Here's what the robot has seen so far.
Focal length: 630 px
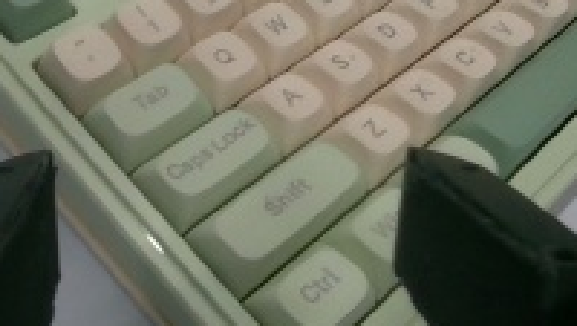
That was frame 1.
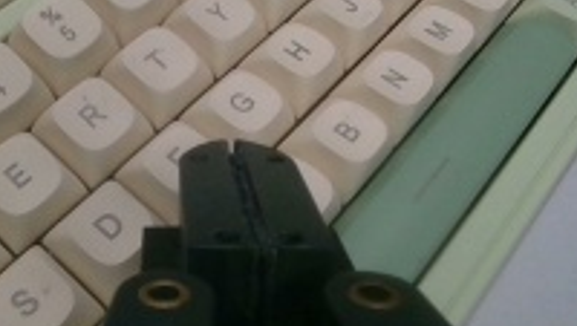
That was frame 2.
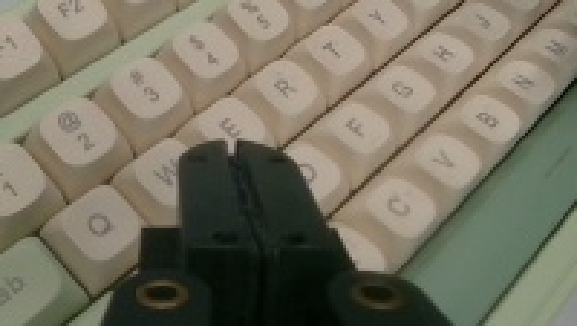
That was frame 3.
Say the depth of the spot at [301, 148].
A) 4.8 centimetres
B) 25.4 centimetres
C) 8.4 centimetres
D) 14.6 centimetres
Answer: D
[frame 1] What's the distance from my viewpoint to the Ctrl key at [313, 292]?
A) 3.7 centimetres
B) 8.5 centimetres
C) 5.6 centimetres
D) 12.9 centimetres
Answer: D
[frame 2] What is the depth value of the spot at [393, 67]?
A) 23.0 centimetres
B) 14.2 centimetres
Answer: B
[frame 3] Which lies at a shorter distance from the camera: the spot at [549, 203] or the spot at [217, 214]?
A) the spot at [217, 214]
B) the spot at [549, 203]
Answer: A
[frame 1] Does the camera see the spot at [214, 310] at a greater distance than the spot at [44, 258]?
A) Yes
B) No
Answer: A
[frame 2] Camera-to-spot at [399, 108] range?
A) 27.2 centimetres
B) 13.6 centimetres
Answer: B
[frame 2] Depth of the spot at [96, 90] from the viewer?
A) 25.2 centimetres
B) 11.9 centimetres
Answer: B
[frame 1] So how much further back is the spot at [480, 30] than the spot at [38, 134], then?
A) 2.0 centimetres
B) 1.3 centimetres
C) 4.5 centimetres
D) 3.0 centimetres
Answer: C
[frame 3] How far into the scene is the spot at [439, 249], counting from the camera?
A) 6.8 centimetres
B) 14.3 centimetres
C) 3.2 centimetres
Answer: B
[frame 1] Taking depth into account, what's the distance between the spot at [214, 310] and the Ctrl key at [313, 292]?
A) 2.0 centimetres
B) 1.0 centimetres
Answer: A
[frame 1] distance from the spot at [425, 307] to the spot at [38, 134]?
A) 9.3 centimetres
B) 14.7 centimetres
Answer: A
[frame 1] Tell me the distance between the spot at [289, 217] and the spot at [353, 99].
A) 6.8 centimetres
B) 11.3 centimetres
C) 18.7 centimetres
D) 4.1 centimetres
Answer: D
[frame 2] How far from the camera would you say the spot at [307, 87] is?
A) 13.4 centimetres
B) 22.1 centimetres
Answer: A
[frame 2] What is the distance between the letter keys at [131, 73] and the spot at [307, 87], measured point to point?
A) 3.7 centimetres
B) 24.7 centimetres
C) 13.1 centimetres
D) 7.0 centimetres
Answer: A
